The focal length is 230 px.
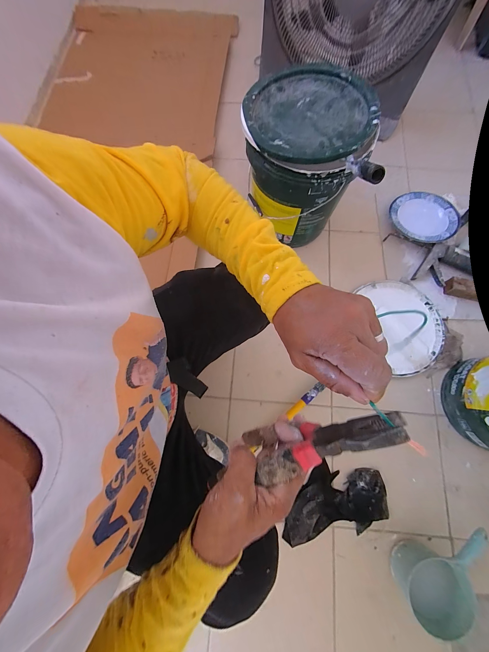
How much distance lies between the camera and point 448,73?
3.789 ft

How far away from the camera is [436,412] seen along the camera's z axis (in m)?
0.692

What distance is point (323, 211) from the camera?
2.189 feet

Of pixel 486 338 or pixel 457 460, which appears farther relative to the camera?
pixel 486 338

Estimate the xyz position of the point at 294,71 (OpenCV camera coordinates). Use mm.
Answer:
(125, -637, 578)

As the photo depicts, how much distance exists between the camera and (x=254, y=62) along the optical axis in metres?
1.170

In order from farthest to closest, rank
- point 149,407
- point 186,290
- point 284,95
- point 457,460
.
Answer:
point 457,460 → point 284,95 → point 186,290 → point 149,407

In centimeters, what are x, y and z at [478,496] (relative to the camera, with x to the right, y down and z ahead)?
(63.7, 46.5, 62.9)

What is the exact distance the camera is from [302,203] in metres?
0.609

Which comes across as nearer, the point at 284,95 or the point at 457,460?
the point at 284,95

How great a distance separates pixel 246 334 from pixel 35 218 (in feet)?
1.146

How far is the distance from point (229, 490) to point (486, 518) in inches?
34.56

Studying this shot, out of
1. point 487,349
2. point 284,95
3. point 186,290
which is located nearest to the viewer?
point 186,290

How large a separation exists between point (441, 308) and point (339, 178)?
572 mm

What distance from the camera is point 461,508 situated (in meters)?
0.630

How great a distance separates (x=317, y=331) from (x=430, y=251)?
0.892 metres

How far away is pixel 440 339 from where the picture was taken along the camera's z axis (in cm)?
73.4

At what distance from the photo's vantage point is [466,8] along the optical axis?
1.100 metres

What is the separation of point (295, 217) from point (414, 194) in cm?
58.5

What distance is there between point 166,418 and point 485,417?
73.5 centimetres

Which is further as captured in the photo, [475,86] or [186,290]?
[475,86]

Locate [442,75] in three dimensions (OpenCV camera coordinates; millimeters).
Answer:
(993, -1256, 1159)

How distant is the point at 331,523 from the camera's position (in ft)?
2.027
